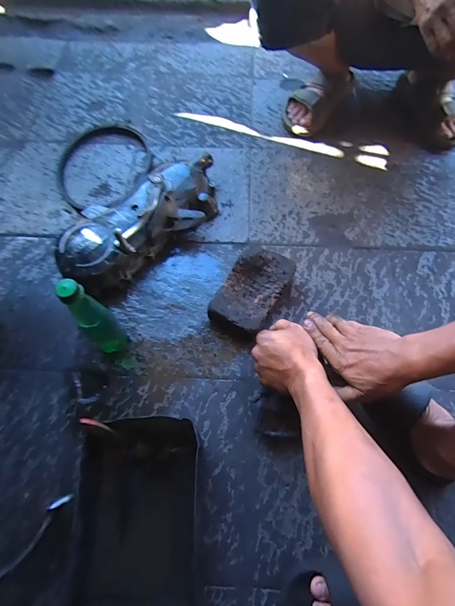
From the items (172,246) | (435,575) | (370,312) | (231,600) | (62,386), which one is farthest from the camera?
(172,246)

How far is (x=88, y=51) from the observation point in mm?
1019

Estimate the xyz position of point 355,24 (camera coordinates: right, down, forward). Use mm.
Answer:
(264, -573, 683)

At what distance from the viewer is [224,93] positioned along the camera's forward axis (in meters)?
0.936

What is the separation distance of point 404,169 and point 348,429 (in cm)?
72.4

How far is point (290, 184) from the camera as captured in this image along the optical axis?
793 mm

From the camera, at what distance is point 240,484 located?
1.750ft

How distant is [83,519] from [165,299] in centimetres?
38.3

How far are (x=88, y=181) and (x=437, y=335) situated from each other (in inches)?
30.94

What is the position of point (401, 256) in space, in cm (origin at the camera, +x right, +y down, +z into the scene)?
(37.2, -9.9, 71.1)

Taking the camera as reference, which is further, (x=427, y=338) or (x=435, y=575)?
(x=427, y=338)

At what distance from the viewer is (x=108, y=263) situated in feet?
2.066

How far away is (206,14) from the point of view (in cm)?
117.8

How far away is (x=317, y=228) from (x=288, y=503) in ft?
1.775

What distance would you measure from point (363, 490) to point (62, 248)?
61.8 cm

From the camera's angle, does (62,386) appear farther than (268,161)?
No

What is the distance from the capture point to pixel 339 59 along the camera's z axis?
78.6cm

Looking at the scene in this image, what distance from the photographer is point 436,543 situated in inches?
9.89

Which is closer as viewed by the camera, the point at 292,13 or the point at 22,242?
the point at 292,13

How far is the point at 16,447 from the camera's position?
22.18 inches

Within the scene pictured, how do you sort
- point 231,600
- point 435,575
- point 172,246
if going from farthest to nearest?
point 172,246
point 231,600
point 435,575

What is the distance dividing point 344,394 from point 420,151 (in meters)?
0.702

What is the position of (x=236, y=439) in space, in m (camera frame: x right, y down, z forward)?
(0.016, 0.231, 0.563)
